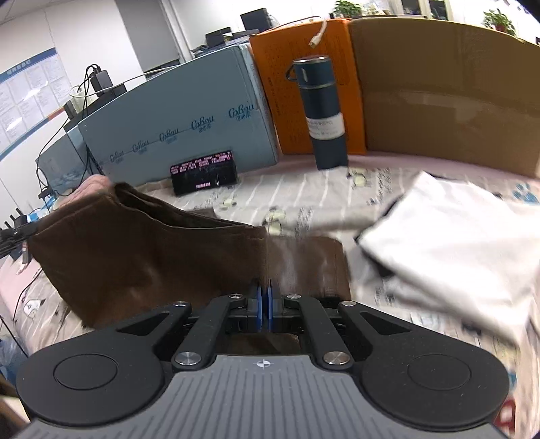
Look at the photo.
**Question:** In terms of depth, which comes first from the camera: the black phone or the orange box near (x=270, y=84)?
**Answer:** The orange box

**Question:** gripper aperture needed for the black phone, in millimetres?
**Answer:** 75 mm

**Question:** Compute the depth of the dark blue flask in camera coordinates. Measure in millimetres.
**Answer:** 384 mm

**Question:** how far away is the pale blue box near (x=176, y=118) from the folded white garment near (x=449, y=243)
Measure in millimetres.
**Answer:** 540 mm

